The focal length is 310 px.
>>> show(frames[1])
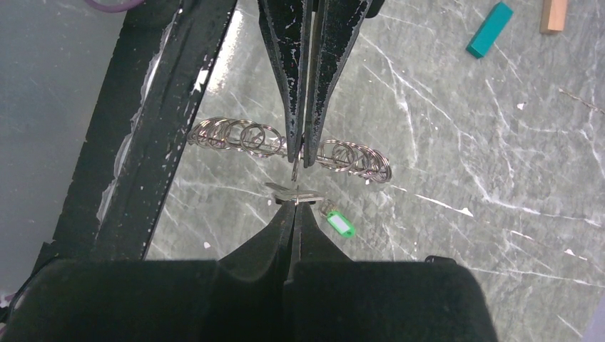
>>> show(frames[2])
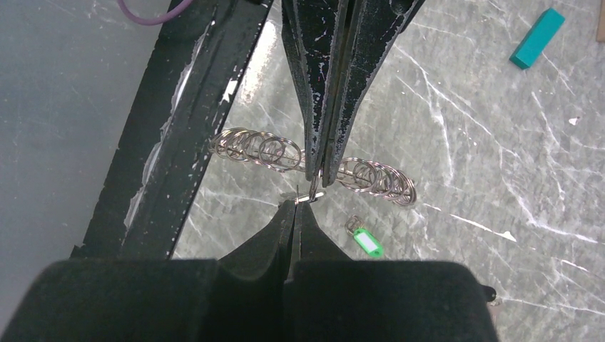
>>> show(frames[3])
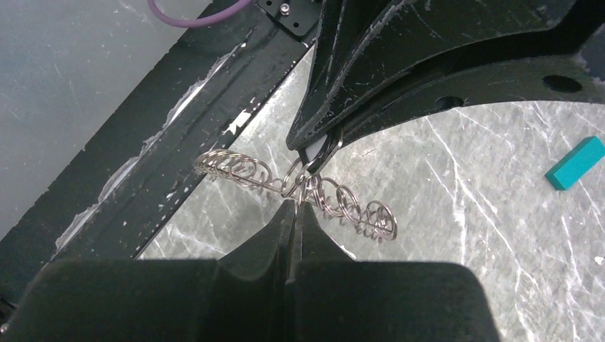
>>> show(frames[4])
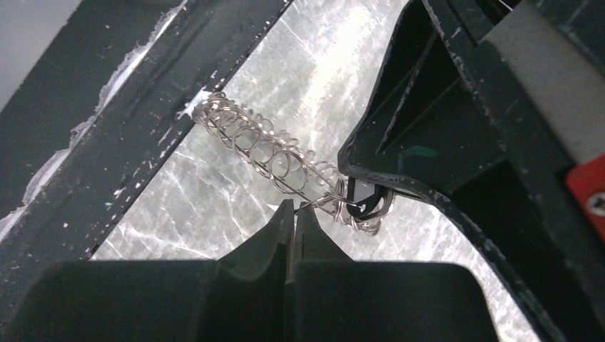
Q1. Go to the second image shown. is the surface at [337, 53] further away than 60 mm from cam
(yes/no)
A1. Yes

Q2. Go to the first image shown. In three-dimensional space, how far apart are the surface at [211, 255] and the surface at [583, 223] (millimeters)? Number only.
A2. 587

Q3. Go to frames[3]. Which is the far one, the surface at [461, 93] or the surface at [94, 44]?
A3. surface at [94, 44]

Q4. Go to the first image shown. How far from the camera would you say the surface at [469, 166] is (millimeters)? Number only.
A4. 463

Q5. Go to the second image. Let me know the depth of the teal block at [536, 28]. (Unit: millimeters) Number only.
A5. 397

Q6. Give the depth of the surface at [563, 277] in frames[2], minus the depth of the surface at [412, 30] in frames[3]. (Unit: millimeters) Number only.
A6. 355

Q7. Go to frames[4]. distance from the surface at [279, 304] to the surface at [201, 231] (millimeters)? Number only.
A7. 282

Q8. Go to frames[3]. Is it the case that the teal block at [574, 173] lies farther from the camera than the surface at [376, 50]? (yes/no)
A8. Yes

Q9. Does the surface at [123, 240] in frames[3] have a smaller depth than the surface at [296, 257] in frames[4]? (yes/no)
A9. No

